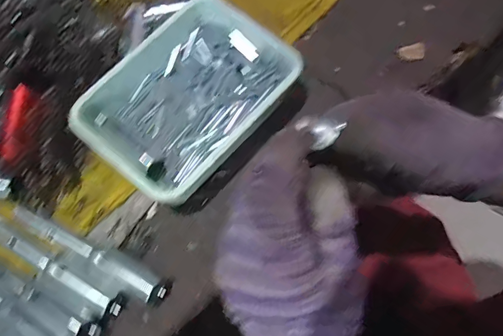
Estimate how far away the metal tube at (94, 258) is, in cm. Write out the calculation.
Edge pixels: (13, 210), (167, 297)
Physical size ≈ 14.5 cm
Size in the image = √((167 - 13)² + (297 - 210)²) = 177 px
Focal length ≈ 390 px
Depth = focal length × physical size / size in the image = 390 × 14.5 / 177 = 31.9 cm
